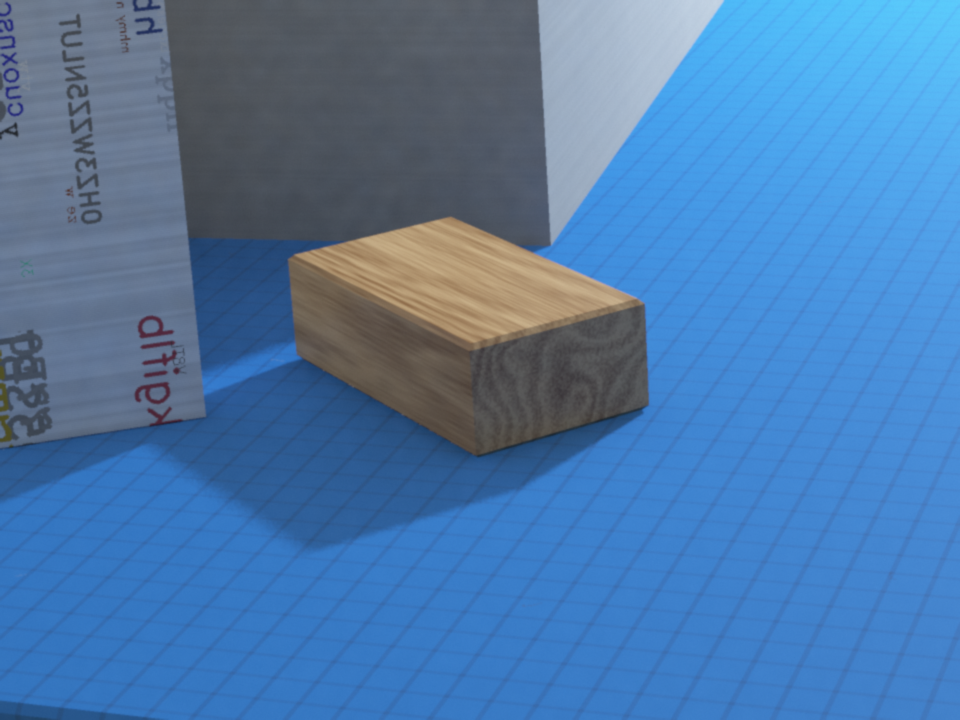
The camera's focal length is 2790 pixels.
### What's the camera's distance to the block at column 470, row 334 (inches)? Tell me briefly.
Measured from the camera, the block at column 470, row 334 is 29.1 in away.

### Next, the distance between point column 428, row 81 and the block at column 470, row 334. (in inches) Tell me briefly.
Going straight from point column 428, row 81 to the block at column 470, row 334 covers 7.1 in.

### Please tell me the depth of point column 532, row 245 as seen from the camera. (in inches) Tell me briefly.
Looking through the camera, point column 532, row 245 is about 35.8 in away.

